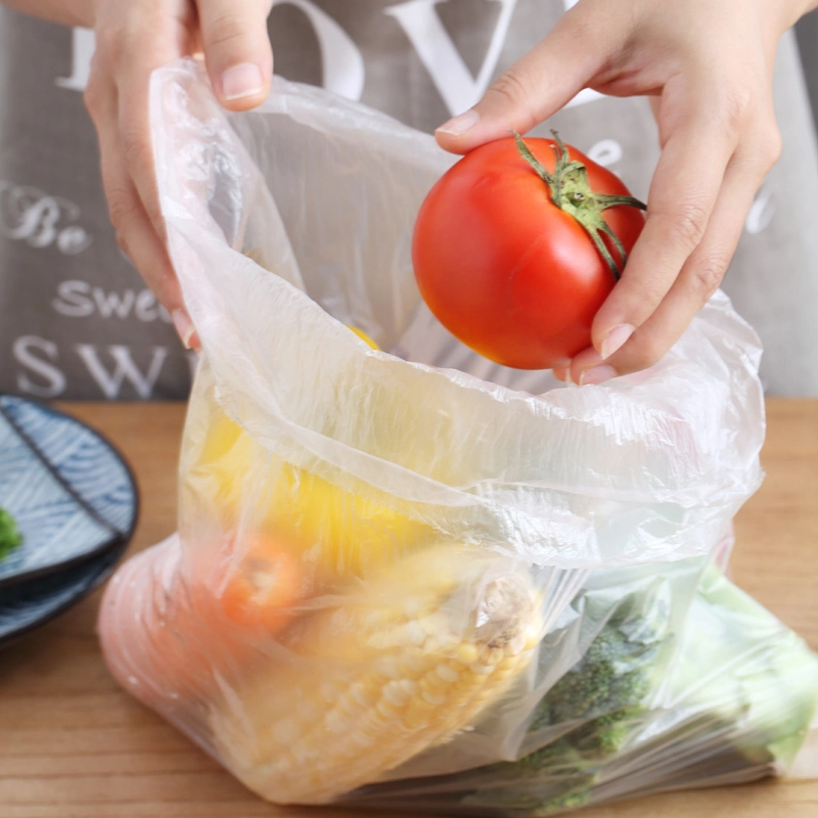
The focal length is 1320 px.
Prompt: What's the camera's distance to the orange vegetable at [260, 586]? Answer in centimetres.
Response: 42.6

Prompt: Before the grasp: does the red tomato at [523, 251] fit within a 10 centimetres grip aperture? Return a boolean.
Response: true

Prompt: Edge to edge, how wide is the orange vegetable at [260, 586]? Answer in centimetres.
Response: 2.9

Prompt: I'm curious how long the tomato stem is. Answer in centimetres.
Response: 5.4

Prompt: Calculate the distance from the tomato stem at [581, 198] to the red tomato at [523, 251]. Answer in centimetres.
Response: 2.9

